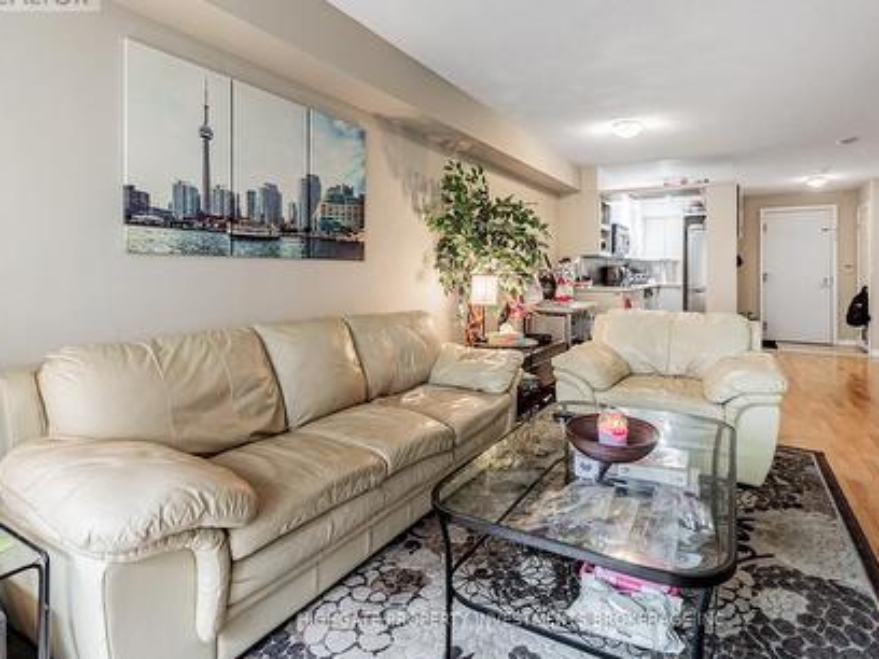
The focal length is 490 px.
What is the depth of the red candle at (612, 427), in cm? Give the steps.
Edges: (612, 408), (612, 446)
Real span ~ 13.4 cm
Span in the image = 446 - 408 = 38 px
Distance from the camera = focal length * real span / span in the image = 490 * 13.4 / 38 = 172.8 cm
